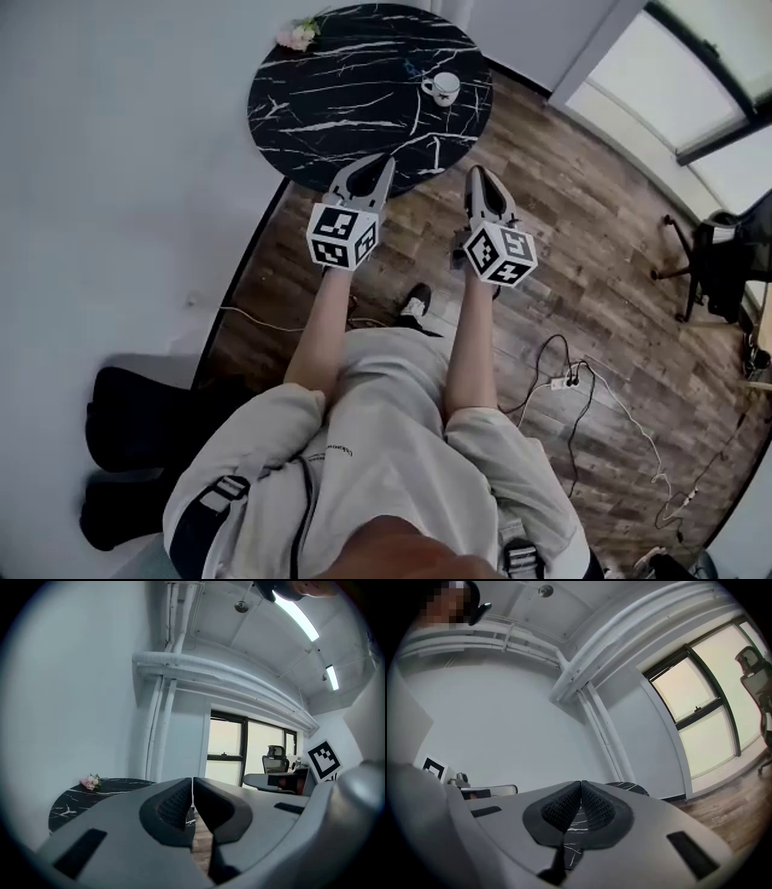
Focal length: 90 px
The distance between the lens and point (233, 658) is 4.9 ft.
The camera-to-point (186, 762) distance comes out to 4.4 ft.
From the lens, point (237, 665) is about 4.9 ft away.
